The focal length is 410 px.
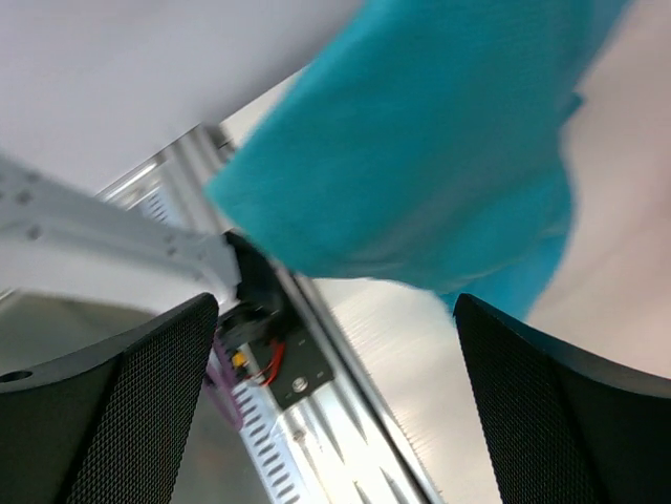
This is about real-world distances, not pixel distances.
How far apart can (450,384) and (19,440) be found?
0.391 meters

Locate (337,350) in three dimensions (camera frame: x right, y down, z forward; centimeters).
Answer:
(-0.4, 10.2, 44.2)

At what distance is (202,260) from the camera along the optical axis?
0.974ft

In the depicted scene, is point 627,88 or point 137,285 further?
point 627,88

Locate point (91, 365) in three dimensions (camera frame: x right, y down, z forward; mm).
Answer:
(-51, 23, 83)

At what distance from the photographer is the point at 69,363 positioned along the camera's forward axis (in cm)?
8.6

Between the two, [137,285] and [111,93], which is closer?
[137,285]

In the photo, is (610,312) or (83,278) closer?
(83,278)

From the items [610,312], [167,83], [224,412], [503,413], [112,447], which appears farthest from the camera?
[167,83]

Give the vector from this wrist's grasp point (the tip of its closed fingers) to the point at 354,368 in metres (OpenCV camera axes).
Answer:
(0.017, 0.102, 0.282)

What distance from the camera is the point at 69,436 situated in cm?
7.2

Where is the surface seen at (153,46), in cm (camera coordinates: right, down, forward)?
(-21.9, -24.4, 47.6)

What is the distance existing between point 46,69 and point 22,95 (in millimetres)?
40

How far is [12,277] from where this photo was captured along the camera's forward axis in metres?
0.208

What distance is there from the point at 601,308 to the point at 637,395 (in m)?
0.396

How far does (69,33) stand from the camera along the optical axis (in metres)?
0.421

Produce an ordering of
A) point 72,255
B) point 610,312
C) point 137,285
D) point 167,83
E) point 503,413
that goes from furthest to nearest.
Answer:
point 167,83, point 610,312, point 137,285, point 72,255, point 503,413

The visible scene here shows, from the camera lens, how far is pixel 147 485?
10.0cm

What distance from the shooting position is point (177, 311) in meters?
0.127

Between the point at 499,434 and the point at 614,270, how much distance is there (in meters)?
0.375

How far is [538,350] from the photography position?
0.306 ft

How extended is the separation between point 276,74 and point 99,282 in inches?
18.03

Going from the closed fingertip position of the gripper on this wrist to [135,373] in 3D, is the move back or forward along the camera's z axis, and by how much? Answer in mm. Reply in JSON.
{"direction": "back", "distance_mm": 55}

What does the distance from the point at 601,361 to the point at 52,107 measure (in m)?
0.576

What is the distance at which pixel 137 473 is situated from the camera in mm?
96

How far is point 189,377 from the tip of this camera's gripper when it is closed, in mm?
55

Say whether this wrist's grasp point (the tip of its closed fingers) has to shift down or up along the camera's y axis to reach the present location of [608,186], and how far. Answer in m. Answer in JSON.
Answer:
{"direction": "up", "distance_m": 0.091}
